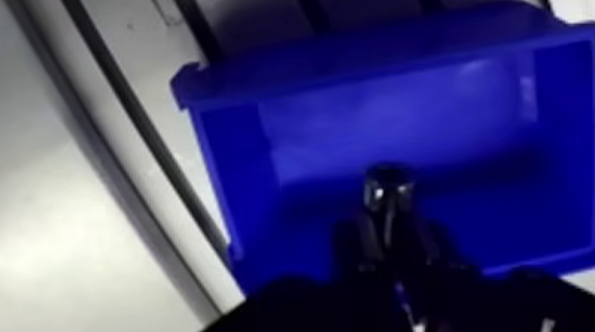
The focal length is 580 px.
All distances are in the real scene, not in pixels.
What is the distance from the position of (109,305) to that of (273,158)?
0.137 meters

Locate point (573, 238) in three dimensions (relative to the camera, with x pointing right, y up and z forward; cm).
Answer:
(11.8, -3.1, 22.4)

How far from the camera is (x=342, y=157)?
0.280 metres

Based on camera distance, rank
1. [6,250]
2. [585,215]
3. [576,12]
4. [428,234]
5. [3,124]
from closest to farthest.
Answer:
1. [428,234]
2. [585,215]
3. [576,12]
4. [3,124]
5. [6,250]

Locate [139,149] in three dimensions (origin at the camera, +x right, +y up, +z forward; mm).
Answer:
(-81, 8, 285)

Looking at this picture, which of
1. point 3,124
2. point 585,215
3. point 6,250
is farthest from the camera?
point 6,250

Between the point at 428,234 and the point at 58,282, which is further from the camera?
the point at 58,282

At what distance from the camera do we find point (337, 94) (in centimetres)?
26.6

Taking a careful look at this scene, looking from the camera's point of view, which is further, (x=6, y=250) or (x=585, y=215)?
(x=6, y=250)

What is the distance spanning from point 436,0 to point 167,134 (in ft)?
0.476

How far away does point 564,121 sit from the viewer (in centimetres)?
23.0

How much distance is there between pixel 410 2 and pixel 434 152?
0.075m

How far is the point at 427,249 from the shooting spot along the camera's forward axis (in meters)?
0.148

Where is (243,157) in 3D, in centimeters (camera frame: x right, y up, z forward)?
(-2.5, 0.4, 26.2)

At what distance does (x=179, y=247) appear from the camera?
1.014 feet

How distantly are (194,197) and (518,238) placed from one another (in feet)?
0.542

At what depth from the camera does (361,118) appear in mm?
271

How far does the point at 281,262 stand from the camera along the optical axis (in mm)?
260

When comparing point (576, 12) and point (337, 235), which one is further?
point (576, 12)

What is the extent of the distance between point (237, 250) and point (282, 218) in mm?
33

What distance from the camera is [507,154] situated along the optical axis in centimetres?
27.5

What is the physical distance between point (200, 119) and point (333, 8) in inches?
3.06

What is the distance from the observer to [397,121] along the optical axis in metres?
0.271
